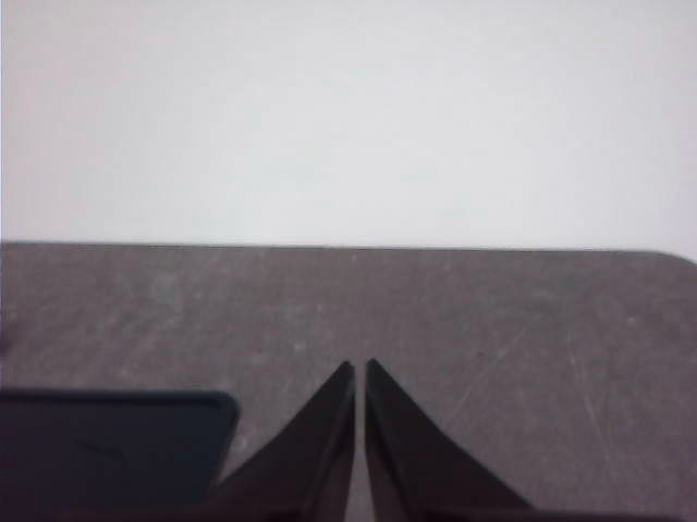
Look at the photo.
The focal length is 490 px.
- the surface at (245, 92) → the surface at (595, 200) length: 0.52 m
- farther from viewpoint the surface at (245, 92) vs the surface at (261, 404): the surface at (245, 92)
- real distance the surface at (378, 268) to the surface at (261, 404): 0.31 m
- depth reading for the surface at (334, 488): 0.09 m
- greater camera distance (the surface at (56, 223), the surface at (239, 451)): the surface at (56, 223)
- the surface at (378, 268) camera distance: 0.69 m
